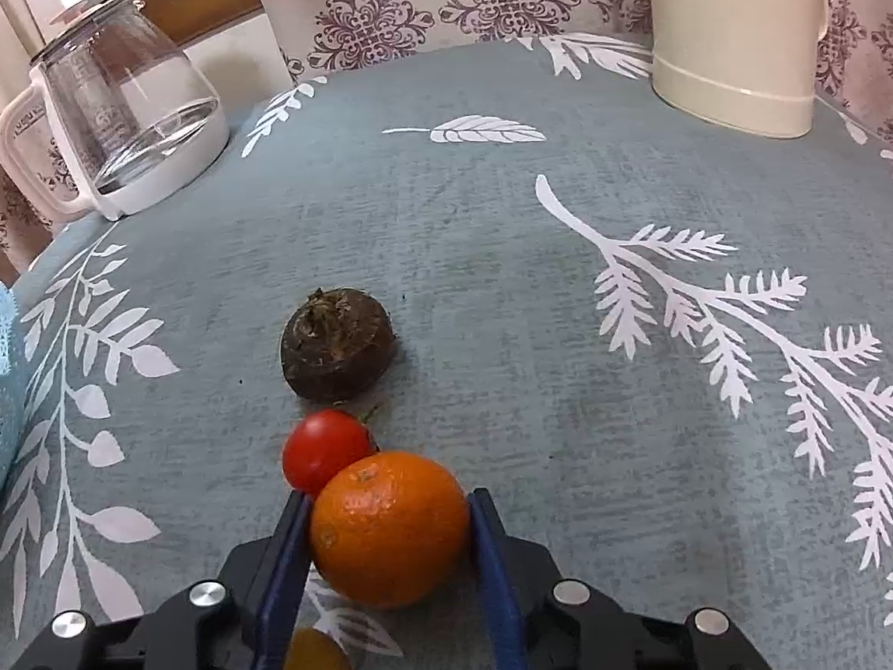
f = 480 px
**Question:** Cropping slivers off the image's upper edge, which object is lost sooner, the orange at (386, 535) or the dark brown fruit at (339, 339)?
**Answer:** the dark brown fruit

**Question:** With y measured upward from the image's bottom edge, which of the orange at (386, 535) or the dark brown fruit at (339, 339) comes first when sorting by y ascending?
**Answer:** the orange

